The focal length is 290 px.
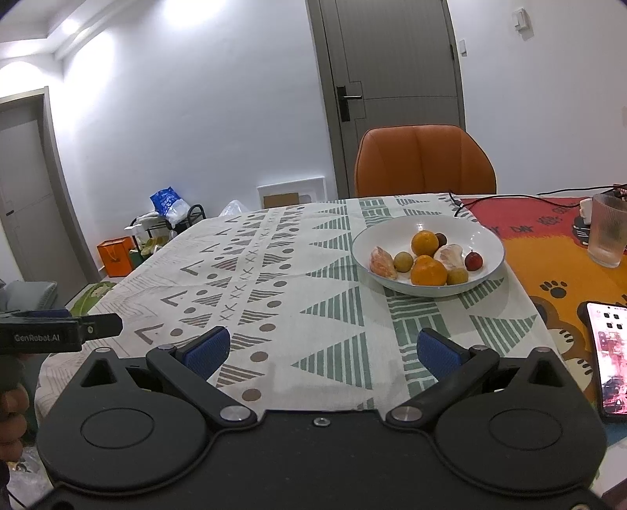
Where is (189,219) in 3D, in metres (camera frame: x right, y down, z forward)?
(-0.908, -0.268, 1.851)

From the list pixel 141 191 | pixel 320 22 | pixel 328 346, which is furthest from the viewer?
pixel 141 191

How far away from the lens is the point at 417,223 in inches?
17.42

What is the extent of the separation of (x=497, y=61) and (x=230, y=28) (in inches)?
62.97

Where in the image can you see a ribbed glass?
(609, 232)

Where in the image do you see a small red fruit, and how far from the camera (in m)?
(473, 260), 0.338 m

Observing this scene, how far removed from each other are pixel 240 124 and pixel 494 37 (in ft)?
5.207

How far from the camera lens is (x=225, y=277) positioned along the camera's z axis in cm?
44.5

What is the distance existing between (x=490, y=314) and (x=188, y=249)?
562 mm

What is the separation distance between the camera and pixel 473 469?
36 mm

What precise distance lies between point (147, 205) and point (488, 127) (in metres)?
2.456

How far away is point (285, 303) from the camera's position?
0.362 metres

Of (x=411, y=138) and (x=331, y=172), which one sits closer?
(x=411, y=138)

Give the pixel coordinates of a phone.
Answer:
(611, 353)

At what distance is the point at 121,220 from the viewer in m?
2.140

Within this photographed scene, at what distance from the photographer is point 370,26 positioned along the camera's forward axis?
1350 millimetres

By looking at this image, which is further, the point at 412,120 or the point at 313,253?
the point at 412,120

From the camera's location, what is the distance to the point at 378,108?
1.599 m

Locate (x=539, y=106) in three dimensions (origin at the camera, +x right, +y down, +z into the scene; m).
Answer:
(0.818, -0.574, 0.760)

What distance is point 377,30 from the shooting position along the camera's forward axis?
1355mm
